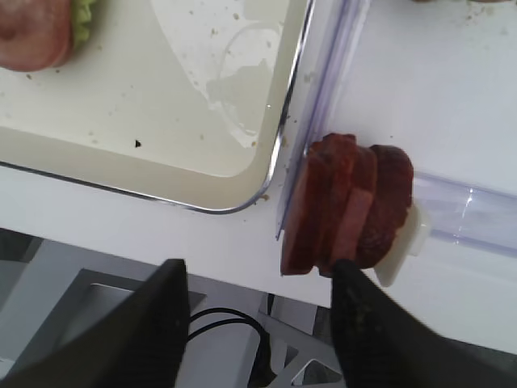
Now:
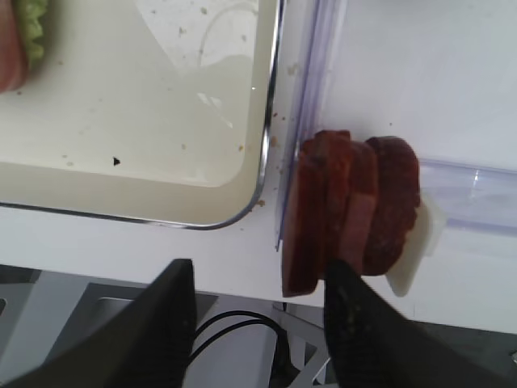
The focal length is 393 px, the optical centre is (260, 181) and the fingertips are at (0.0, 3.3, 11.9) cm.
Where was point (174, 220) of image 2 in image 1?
[183, 201]
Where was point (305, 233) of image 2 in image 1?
[309, 217]
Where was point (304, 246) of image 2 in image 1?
[307, 227]
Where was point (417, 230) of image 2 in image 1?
[406, 228]
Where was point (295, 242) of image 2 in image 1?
[299, 223]
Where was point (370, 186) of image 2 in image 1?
[369, 183]
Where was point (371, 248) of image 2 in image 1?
[364, 241]
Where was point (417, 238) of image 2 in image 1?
[405, 236]
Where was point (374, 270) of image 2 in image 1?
[365, 262]
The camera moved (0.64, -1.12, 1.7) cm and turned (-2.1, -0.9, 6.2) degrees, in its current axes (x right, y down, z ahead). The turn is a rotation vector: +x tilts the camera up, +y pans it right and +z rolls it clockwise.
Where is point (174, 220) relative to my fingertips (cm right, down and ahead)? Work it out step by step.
In image 1: (183, 201)
Lens distortion: small
With the camera's turn undone = (183, 201) rotated by (2.1, 0.9, -6.2) degrees = (191, 194)
Parallax in y = 194 − 220 = -26 px
Pixels from centre = 194 − 181 = 13 px
Depth = (focal length × move down − pixels from centre × move ahead) / parallax = (393 × (-1.12) − 13 × 1.7) / (-26) = (-440.16 − 22.1) / (-26) = -462.26 / (-26) = 17.8 cm
Right of the camera = (x − centre x) × depth / focal length = (174 − 260) × 17.8 / 393 = -3.9 cm
Down from the camera = (y − centre y) × depth / focal length = (220 − 181) × 17.8 / 393 = 1.8 cm
From the fingertips = (right, down, depth) − fingertips = (-3.9, 1.8, 17.8) − (0.0, 3.3, 11.9) = (-3.9, -1.5, 5.9) cm
Between the fingers? no
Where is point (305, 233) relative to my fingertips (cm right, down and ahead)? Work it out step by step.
In image 1: (309, 217)
Lens distortion: small
With the camera's turn undone = (309, 217) rotated by (2.1, 0.9, -6.2) degrees = (318, 197)
Parallax in y = 197 − 233 = -36 px
Pixels from centre = 197 − 181 = 16 px
Depth = (focal length × move down − pixels from centre × move ahead) / parallax = (393 × (-1.12) − 16 × 1.7) / (-36) = (-440.16 − 27.2) / (-36) = -467.36 / (-36) = 13.0 cm
Right of the camera = (x − centre x) × depth / focal length = (305 − 260) × 13.0 / 393 = 1.5 cm
Down from the camera = (y − centre y) × depth / focal length = (233 − 181) × 13.0 / 393 = 1.7 cm
From the fingertips = (right, down, depth) − fingertips = (1.5, 1.7, 13.0) − (0.0, 3.3, 11.9) = (1.5, -1.6, 1.1) cm
Between the fingers? no
